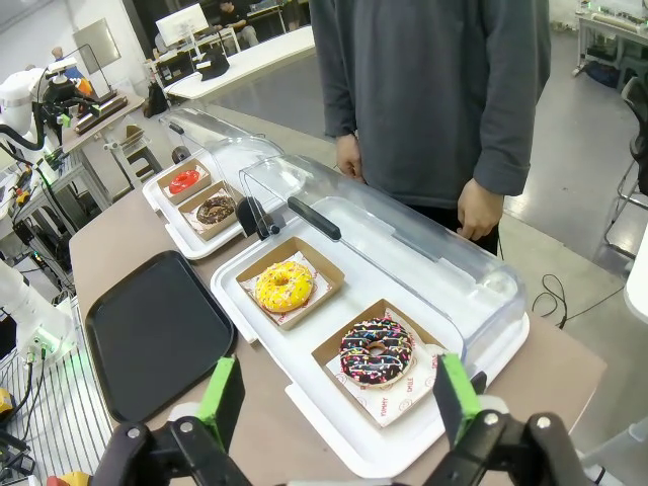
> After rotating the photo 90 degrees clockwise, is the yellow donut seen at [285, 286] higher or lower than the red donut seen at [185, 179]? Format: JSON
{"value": "lower"}
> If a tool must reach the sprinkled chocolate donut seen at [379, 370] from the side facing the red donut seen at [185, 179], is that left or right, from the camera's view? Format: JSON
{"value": "left"}
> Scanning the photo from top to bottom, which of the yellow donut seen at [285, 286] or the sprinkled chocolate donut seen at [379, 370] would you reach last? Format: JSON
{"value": "the sprinkled chocolate donut"}
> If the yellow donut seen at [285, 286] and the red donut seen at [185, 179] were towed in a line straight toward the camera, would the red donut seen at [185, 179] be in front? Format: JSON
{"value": "no"}
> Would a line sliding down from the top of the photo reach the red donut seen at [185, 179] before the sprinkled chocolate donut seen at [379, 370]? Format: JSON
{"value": "yes"}
